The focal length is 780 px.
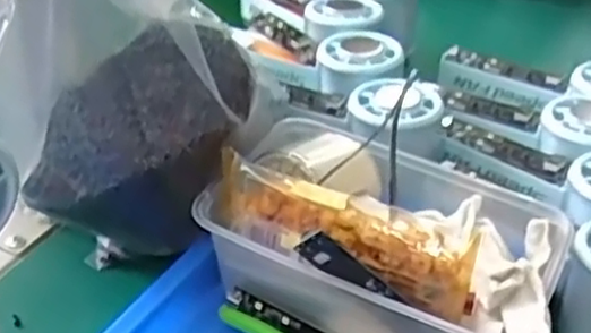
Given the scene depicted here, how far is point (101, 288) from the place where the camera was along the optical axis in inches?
16.46

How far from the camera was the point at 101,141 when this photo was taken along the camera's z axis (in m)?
0.358

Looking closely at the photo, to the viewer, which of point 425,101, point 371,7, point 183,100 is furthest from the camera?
point 371,7

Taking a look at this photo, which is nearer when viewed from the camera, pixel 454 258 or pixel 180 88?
pixel 454 258

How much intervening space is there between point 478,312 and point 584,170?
0.475 ft

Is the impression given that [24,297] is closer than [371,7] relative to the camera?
Yes

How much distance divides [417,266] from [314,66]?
0.771ft

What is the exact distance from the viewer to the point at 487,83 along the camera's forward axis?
1.868ft

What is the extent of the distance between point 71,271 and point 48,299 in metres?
0.023

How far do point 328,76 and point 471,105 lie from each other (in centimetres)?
9.6

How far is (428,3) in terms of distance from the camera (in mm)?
740

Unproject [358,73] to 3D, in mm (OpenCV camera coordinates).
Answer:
(40, -59, 506)

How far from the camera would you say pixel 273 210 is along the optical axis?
0.364m

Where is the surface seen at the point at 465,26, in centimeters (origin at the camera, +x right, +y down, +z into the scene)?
(15.9, -13.0, 74.6)

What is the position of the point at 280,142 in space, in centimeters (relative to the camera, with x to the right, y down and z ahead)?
(-0.9, -1.3, 43.8)

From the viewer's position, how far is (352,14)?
569 mm

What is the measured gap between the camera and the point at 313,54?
1.785 feet

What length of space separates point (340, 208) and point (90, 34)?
0.158 m

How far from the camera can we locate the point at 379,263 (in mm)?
347

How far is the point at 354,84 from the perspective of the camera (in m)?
0.514

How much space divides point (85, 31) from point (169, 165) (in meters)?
0.088

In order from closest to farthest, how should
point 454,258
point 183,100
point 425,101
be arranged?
point 454,258 < point 183,100 < point 425,101

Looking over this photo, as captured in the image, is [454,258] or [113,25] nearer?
[454,258]
